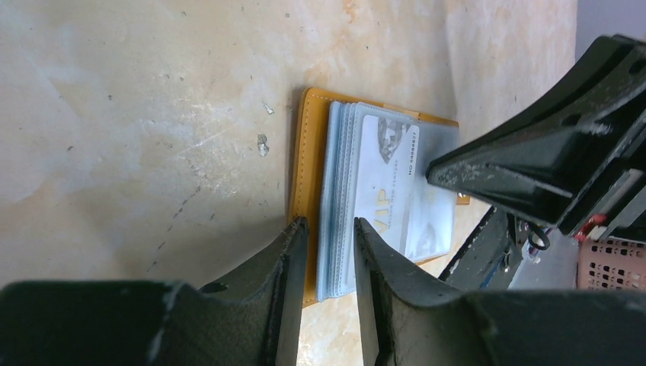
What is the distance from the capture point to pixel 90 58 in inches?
3.67

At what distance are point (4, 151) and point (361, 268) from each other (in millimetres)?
106

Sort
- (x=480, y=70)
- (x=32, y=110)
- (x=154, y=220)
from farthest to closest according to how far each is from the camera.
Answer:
(x=480, y=70) > (x=154, y=220) > (x=32, y=110)

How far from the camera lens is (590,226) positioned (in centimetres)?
18.2

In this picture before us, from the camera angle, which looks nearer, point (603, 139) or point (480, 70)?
point (603, 139)

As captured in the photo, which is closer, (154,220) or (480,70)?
(154,220)

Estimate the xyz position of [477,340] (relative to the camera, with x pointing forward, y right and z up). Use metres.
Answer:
(0.031, 0.014, -0.015)

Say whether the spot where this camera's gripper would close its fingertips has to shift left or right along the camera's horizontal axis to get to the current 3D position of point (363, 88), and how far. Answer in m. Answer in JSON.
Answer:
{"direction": "right", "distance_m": 0.019}

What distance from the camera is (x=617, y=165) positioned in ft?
0.543

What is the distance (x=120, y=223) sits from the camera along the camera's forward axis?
10.4 centimetres

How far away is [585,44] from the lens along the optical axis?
22.28 inches

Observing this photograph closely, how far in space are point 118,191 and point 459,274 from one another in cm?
27.7

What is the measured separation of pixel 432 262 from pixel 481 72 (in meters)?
0.167

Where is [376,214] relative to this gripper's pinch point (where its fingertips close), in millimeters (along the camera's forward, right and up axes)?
(25, 26, 3)

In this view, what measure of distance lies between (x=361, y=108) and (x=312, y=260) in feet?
0.249

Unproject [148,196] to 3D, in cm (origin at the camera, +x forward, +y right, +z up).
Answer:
(10.9, -6.0, -0.4)

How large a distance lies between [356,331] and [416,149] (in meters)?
0.115

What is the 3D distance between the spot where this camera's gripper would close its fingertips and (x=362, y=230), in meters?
0.029

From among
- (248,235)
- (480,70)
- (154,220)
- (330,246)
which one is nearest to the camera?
(154,220)

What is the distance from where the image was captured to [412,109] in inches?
8.35

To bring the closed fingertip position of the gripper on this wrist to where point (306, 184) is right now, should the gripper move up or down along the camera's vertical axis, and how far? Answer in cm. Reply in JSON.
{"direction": "up", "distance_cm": 1.8}

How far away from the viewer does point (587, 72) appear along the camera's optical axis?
17.6 cm

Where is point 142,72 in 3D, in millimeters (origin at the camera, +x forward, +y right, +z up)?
(103, -59, 35)

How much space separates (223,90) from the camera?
12.2 centimetres

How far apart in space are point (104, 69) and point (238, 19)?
50 millimetres

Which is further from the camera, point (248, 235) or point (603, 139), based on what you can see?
point (603, 139)

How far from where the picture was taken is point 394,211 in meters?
0.186
